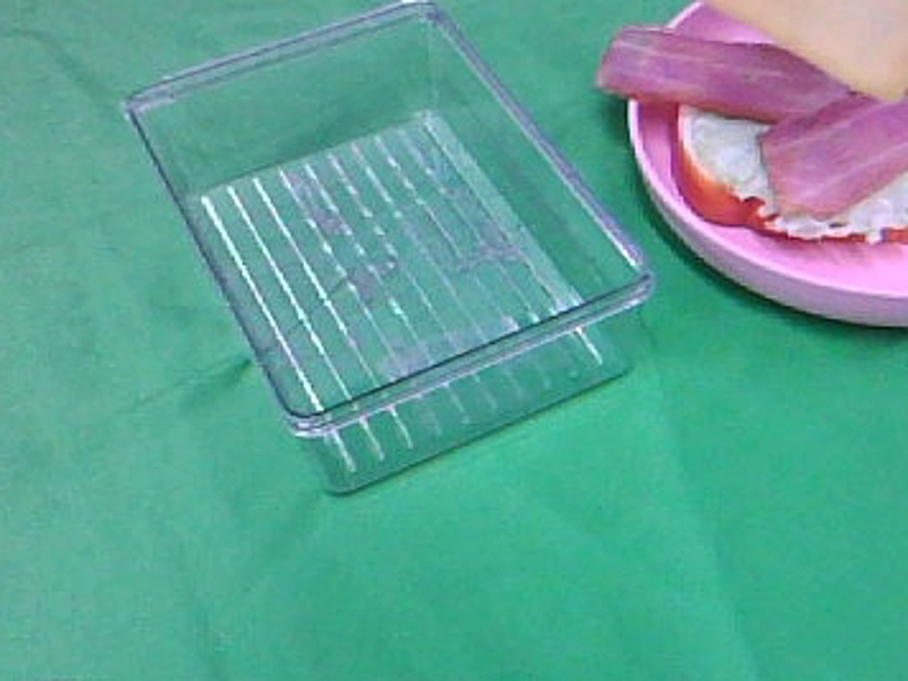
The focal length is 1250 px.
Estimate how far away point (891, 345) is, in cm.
46.8
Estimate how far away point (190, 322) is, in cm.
48.1
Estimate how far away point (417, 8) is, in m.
0.518
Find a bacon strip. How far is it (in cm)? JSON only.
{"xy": [651, 62], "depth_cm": 51.4}
